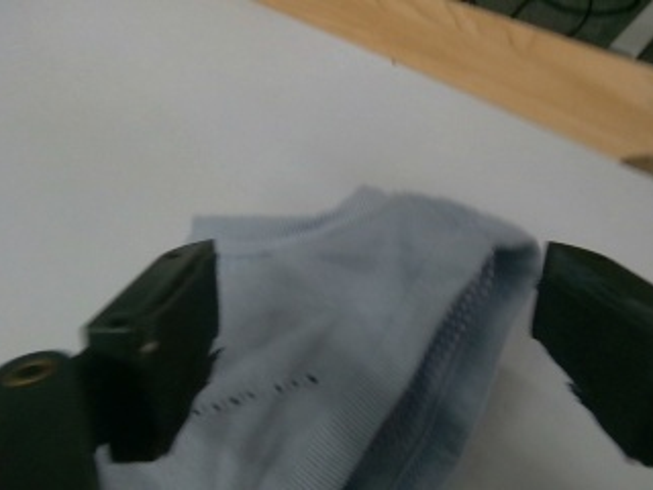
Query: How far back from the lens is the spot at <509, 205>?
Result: 0.20 m
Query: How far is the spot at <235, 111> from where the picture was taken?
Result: 0.26 m
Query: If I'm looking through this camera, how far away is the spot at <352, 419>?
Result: 0.11 m
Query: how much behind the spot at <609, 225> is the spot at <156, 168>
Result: 0.05 m
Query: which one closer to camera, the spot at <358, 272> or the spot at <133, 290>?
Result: the spot at <133, 290>
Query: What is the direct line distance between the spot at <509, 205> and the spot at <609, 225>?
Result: 0.04 m
